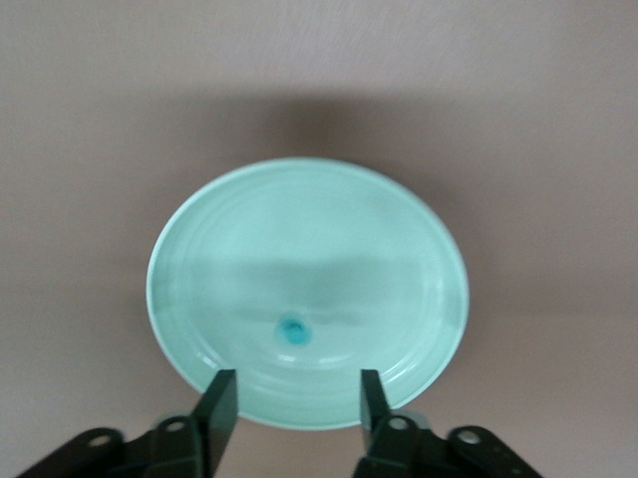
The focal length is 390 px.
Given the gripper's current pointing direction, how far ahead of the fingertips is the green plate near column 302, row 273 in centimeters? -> 9.4
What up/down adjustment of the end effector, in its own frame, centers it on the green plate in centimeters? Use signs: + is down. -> -3.4
